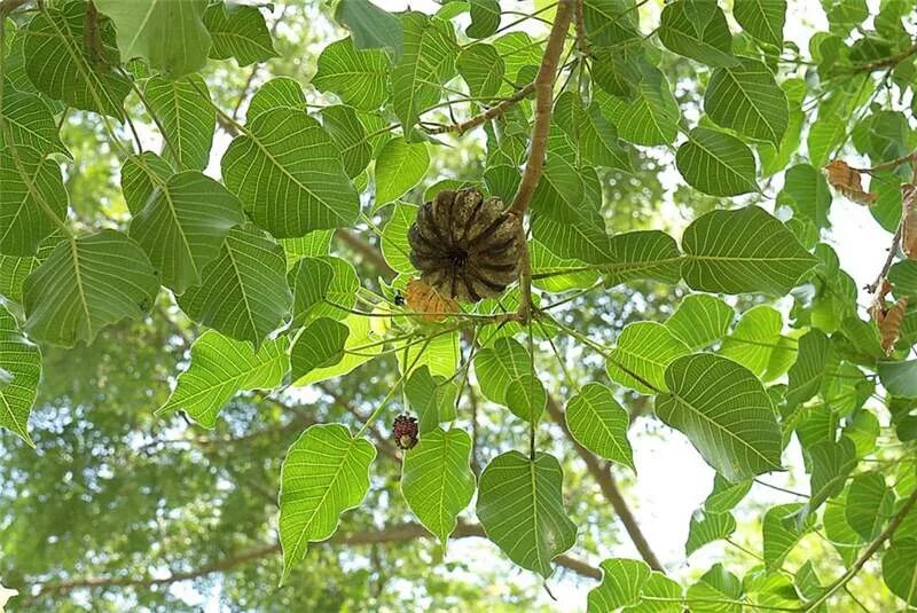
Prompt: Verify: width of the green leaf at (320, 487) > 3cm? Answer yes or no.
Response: yes

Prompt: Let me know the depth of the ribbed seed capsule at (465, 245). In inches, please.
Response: 41.8in

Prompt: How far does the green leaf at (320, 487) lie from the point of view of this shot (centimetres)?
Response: 117.4cm

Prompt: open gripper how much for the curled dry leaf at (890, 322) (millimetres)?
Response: 22mm

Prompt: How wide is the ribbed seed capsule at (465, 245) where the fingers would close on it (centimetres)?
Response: 7.1cm

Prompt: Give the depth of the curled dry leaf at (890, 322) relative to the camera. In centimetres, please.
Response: 134.3cm

